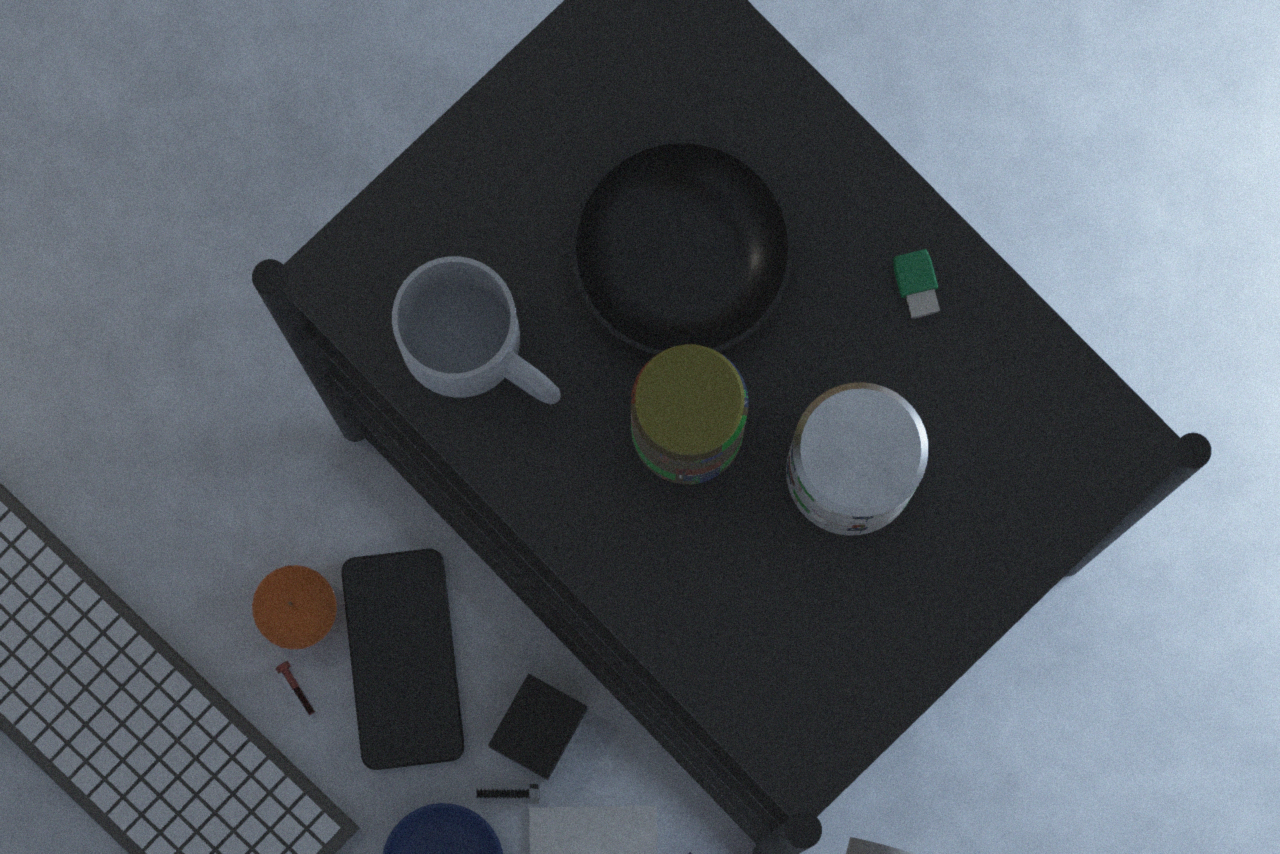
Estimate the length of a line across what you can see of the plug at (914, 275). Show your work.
Physical size ≈ 3.6 cm
Endpoints: (909, 253), (925, 315)
Size in pixels = √((925 − 909)² + (315 − 253)²) = 64 px
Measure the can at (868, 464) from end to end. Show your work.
Physical size ≈ 7.2 cm
Endpoints: (796, 429), (915, 488)
Size in pixels = √((915 − 796)² + (488 − 429)²) = 133 px
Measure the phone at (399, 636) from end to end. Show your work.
Physical size ≈ 15.8 cm
Endpoints: (390, 553), (414, 765)
Size in pixels = √((414 − 390)² + (765 − 553)²) = 213 px
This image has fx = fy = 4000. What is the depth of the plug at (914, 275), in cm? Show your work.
Distance from the camera = focal length × physical size ÷ size in pixels = 4000 × 3.6 ÷ 64 = 225.0 cm
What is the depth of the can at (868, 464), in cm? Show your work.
Distance from the camera = focal length × physical size ÷ size in pixels = 4000 × 7.2 ÷ 133 = 216.5 cm
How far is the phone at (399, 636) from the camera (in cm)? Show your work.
Distance from the camera = focal length × physical size ÷ size in pixels = 4000 × 15.8 ÷ 213 = 296.7 cm
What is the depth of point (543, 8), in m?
3.029
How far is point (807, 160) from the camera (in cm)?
231.4
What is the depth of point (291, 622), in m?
2.915
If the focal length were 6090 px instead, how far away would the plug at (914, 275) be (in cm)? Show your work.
Distance from the camera = focal length × physical size ÷ size in pixels = 6090 × 3.6 ÷ 64 = 342.6 cm
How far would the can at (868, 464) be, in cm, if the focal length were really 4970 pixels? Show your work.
Distance from the camera = focal length × physical size ÷ size in pixels = 4970 × 7.2 ÷ 133 = 269.1 cm
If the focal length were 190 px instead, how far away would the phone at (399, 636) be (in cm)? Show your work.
Distance from the camera = focal length × physical size ÷ size in pixels = 190 × 15.8 ÷ 213 = 14.1 cm
